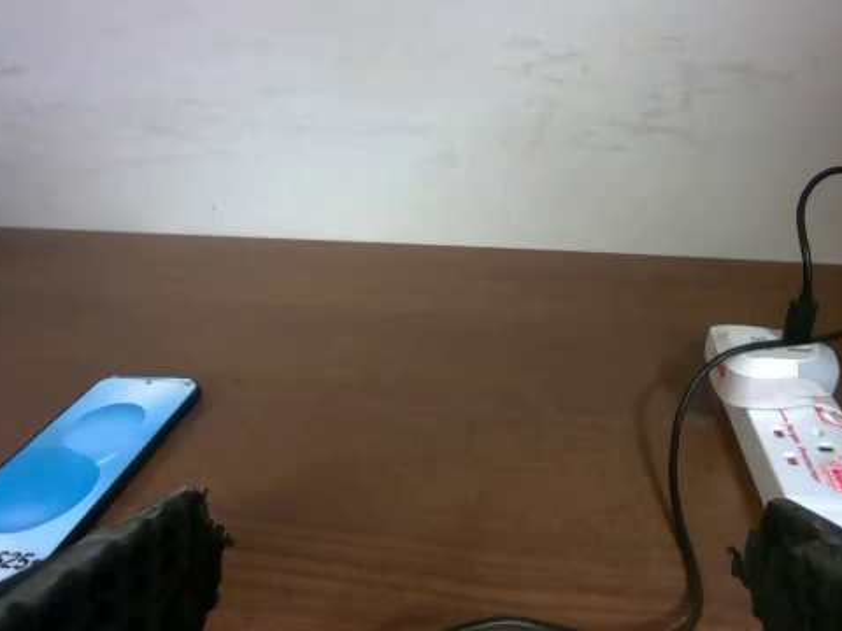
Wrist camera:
Query: Seen from the camera, in which direction would pushing the white adapter @ [811, 461] sideways never bring it nearer to the phone @ [39, 502]: left or right?
(A) right (B) left
Result: (A)
Query: In a Ken Burns effect going from the white adapter @ [811, 461] to the phone @ [39, 502], does the view drift right or left?
(A) right (B) left
Result: (B)
